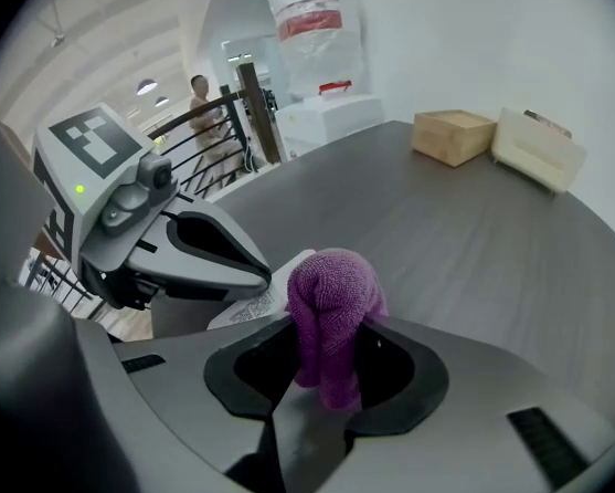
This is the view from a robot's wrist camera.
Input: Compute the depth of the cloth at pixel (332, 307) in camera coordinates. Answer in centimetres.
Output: 8.9 cm
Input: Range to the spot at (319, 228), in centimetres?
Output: 21.6 cm
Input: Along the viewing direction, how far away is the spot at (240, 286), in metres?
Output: 0.122 m
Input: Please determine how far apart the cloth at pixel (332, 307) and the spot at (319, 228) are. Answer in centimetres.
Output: 14.0 cm
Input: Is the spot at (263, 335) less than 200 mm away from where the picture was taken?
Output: yes
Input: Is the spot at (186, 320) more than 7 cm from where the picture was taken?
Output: yes
